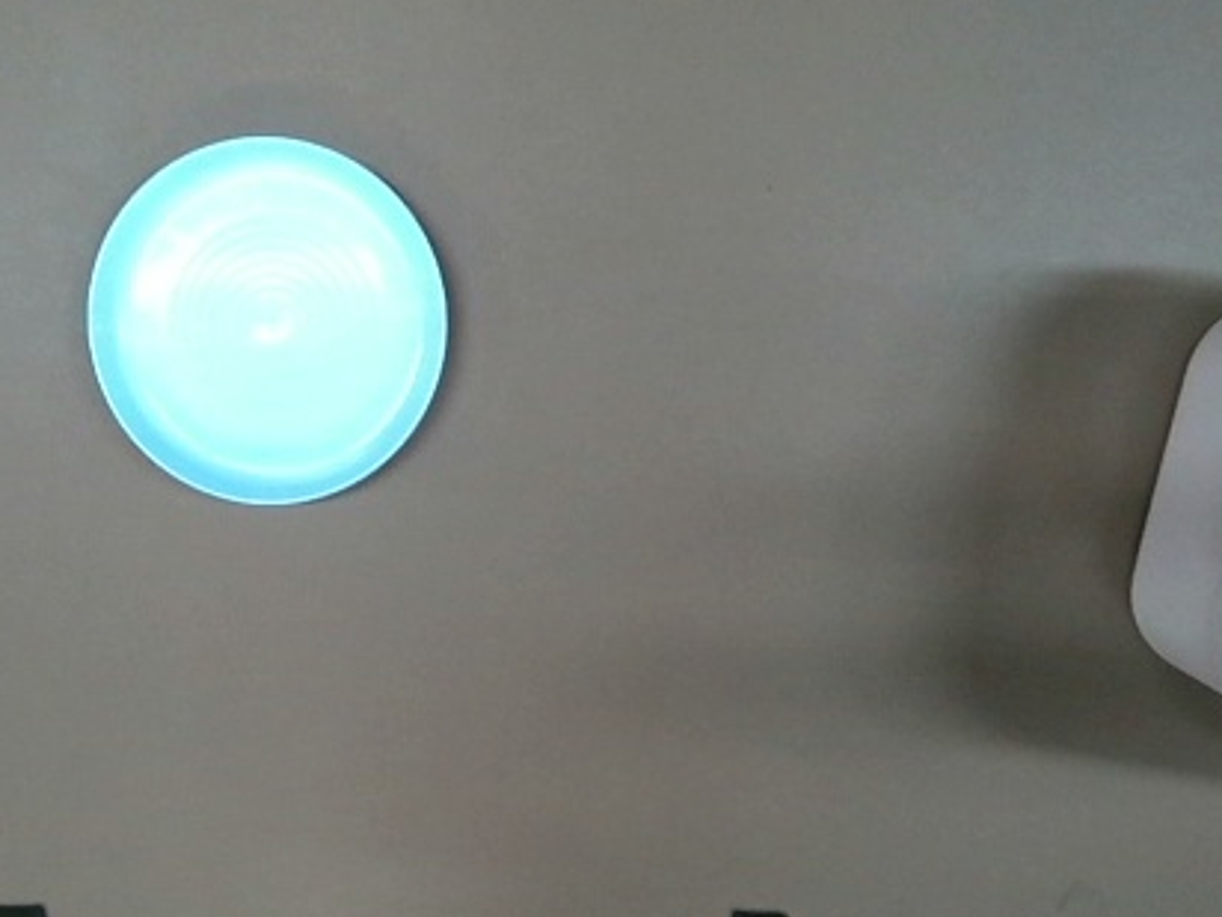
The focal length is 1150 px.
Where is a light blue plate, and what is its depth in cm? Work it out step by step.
Position in the image: (268, 321)
Opposite edges: (268, 137), (268, 503)
Size in the image = 503 − 137 = 366 px
Physical size ≈ 18.5 cm
Depth = focal length × physical size / size in the image = 1150 × 18.5 / 366 = 58.1 cm
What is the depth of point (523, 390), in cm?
60.4
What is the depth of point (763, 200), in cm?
58.3
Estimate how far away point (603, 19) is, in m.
0.573
